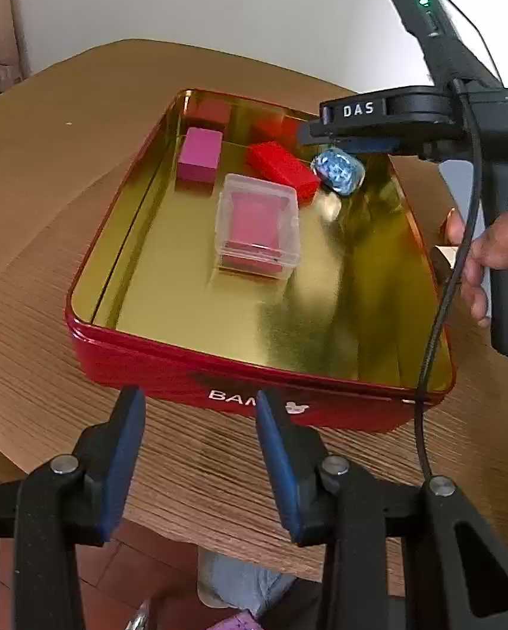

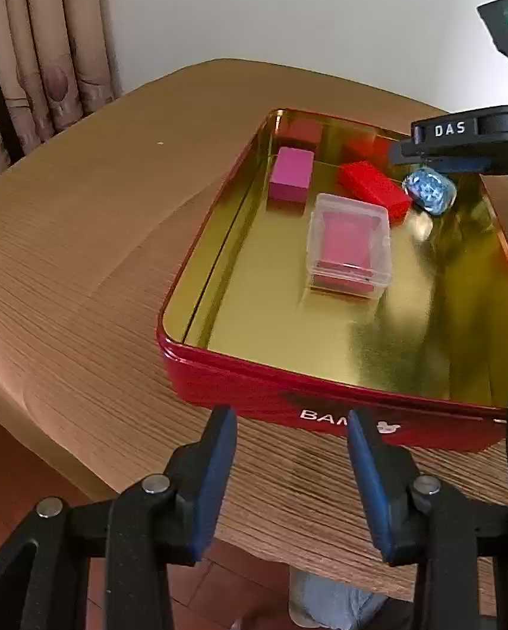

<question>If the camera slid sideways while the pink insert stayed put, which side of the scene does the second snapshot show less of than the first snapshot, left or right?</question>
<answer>right</answer>
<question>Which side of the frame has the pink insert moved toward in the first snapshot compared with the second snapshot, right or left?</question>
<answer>left</answer>
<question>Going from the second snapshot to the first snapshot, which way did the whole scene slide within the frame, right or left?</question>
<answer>left</answer>
